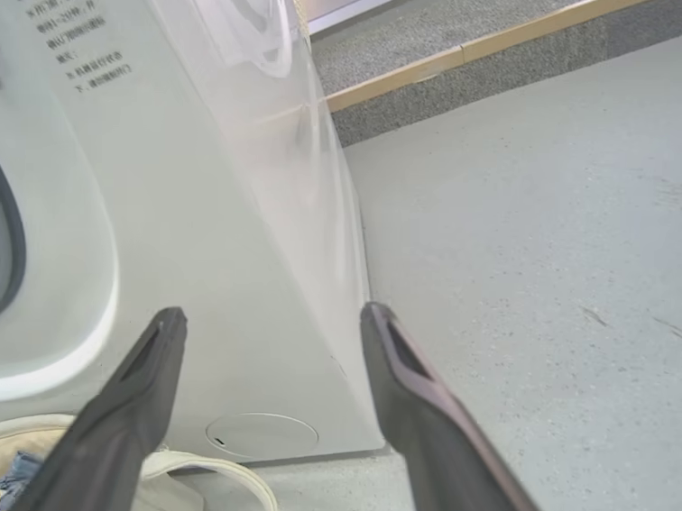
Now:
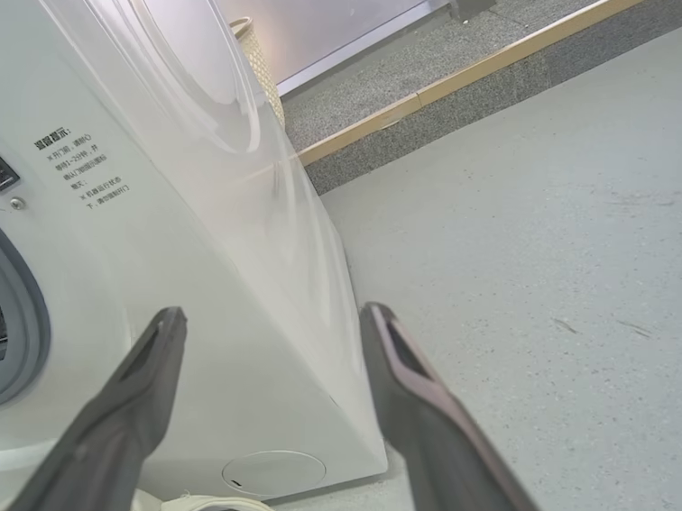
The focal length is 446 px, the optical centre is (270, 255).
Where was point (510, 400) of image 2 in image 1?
[524, 388]
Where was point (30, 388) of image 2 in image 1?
[0, 315]
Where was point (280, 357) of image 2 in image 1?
[290, 312]
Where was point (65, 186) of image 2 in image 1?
[49, 57]
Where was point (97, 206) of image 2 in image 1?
[89, 91]
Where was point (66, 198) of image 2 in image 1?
[49, 75]
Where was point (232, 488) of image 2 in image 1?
[215, 446]
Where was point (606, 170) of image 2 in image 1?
[658, 156]
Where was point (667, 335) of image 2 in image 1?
out of view
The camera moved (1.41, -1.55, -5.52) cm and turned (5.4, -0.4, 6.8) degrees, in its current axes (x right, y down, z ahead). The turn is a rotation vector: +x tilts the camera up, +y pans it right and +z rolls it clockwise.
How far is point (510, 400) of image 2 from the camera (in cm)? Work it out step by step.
Same point in image 1: (524, 388)
Lens distortion: small
With the camera's turn undone = (524, 388) rotated by (-5.4, 0.4, -6.8) degrees = (553, 403)
Parallax in x = 553 - 510 = 43 px
Pixels from centre = 553 - 270 = 283 px
Depth = (focal length · move right - pixels from centre · move ahead) / parallax = (446 · 1.41 - 283 · (-5.52)) / 43 = (628.86 - (-1562.16)) / 43 = 2191.02 / 43 = 51.0 cm
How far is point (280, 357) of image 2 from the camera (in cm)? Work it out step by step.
Same point in image 1: (290, 312)
Lens distortion: small
With the camera's turn undone = (290, 312) rotated by (-5.4, 0.4, -6.8) degrees = (303, 352)
Parallax in x = 303 - 280 = 23 px
Pixels from centre = 303 - 270 = 33 px
Depth = (focal length · move right - pixels from centre · move ahead) / parallax = (446 · 1.41 - 33 · (-5.52)) / 23 = (628.86 - (-182.16)) / 23 = 811.02 / 23 = 35.3 cm
